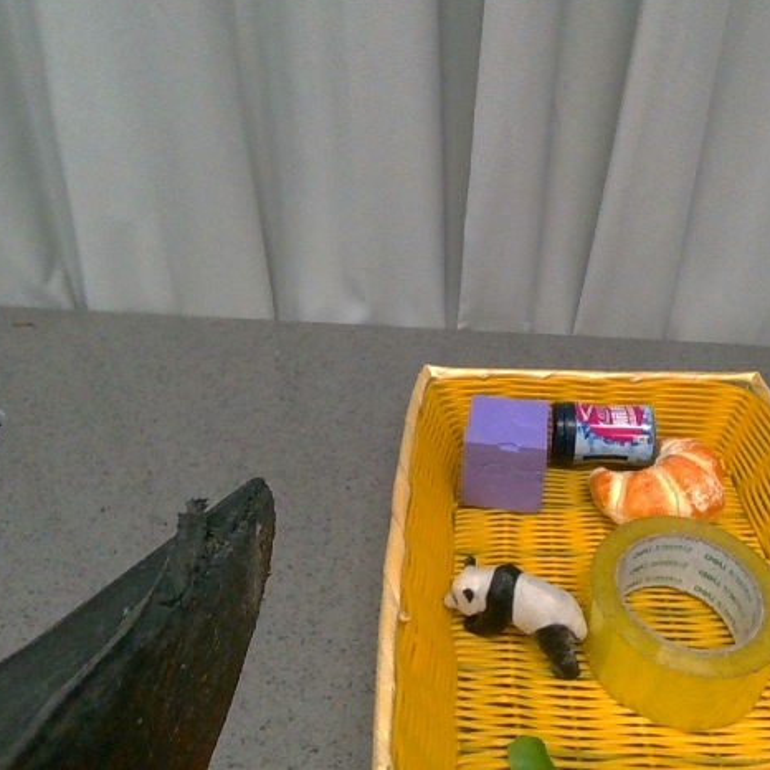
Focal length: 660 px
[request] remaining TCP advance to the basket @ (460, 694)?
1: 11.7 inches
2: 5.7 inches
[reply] 2: 5.7 inches
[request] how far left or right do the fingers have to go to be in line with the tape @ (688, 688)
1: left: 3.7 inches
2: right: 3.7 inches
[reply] 2: right: 3.7 inches
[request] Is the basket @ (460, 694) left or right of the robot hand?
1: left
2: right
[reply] 1: left
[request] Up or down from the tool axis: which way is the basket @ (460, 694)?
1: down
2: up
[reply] 1: down
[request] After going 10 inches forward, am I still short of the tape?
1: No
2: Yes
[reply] 1: No
